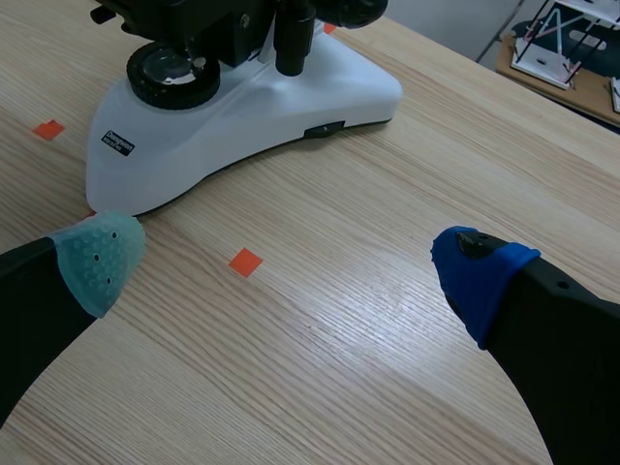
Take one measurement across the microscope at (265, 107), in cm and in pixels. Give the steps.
Real span ~ 25.5 cm
Edge pixels: (99, 107), (395, 107)
Apparent span = 395 - 99 = 296 px
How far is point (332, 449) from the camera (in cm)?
24.4
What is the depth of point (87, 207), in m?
0.297
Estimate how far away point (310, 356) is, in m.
0.270
